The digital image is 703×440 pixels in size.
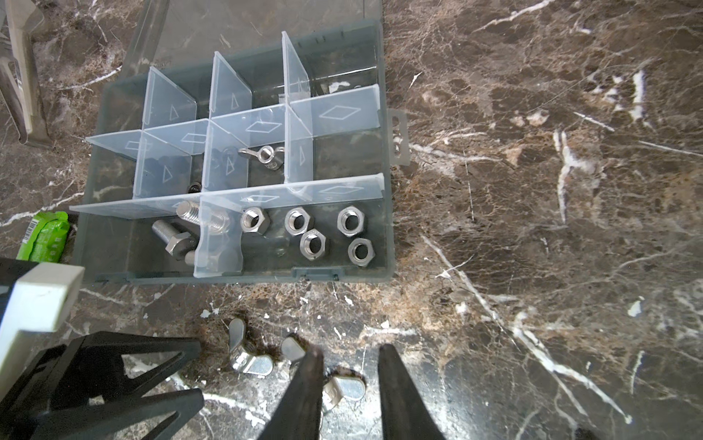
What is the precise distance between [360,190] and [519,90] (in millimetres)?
162

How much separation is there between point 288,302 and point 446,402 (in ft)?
0.483

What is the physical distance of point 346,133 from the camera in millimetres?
241

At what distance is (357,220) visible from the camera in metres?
0.221

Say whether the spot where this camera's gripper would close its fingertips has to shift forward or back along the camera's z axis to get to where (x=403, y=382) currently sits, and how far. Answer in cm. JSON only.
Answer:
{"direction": "back", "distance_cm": 2.2}

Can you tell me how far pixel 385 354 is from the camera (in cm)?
8.9

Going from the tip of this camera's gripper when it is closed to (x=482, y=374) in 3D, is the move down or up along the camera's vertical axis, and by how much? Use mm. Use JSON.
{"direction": "down", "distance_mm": 59}

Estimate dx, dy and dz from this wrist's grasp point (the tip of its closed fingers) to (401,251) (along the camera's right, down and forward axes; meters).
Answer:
(0.044, -0.023, 0.119)

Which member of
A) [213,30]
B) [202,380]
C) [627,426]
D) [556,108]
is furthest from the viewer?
[213,30]

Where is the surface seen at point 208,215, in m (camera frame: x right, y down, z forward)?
(-0.116, -0.002, 0.200)

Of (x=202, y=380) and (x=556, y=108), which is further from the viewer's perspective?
(x=202, y=380)

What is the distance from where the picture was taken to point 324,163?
0.795 feet

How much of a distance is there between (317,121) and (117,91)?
0.234m

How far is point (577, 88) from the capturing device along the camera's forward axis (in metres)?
0.203

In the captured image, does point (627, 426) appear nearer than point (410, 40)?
Yes

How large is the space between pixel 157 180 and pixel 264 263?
126 millimetres

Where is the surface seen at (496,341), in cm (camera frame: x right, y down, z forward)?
(10.9, 8.7, 18.6)

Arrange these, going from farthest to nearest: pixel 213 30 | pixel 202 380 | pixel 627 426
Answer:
pixel 213 30 > pixel 202 380 > pixel 627 426

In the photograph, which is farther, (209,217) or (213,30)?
(213,30)

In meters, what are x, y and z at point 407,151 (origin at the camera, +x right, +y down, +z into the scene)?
(0.042, -0.046, 0.185)

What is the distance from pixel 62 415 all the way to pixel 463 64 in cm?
36.9

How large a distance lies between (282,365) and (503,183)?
0.783 feet

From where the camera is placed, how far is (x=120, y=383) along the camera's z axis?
0.204 m

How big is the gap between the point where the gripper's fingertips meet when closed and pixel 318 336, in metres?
0.133

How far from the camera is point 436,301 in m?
0.200

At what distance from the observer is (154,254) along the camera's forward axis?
267 millimetres

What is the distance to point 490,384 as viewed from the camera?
18.2cm
